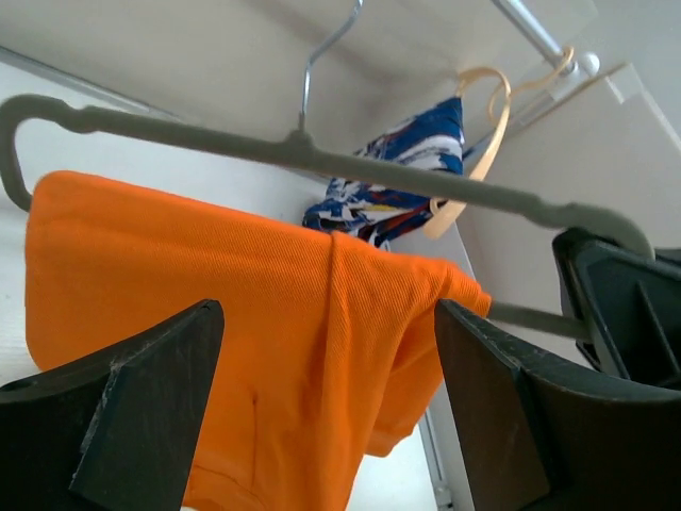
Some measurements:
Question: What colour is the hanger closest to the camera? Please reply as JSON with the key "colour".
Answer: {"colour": "grey"}

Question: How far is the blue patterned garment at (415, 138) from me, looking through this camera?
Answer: about 25.0 inches

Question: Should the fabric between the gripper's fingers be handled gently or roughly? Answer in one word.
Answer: Gently

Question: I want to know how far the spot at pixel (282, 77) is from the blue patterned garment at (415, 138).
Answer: about 10.1 inches

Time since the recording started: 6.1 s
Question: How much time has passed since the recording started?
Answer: 6.1 seconds

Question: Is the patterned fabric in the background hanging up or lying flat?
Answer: Hanging up

